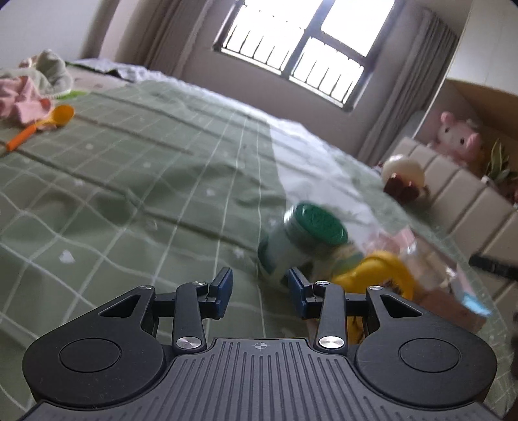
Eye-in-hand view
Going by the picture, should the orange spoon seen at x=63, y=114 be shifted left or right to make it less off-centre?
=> Right
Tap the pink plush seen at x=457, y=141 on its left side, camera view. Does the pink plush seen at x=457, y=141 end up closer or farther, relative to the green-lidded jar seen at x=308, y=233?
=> Farther
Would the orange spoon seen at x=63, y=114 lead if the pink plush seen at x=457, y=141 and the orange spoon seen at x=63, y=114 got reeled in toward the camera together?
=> Yes
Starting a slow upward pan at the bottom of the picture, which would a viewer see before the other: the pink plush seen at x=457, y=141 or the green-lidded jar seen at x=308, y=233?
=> The green-lidded jar
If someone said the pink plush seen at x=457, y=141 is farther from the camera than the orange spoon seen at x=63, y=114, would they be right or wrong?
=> Right
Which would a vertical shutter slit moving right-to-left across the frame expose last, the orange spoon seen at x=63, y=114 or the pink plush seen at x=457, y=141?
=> The orange spoon
